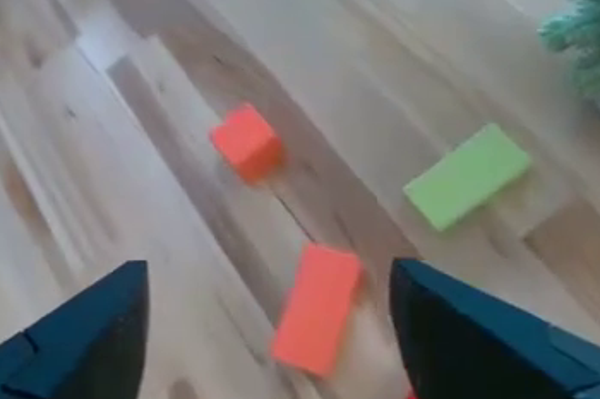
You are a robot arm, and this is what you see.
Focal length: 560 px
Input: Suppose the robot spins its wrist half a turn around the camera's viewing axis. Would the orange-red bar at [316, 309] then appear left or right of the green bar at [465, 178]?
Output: Right.
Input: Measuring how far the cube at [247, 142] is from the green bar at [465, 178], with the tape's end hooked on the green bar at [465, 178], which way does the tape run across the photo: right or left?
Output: Left.
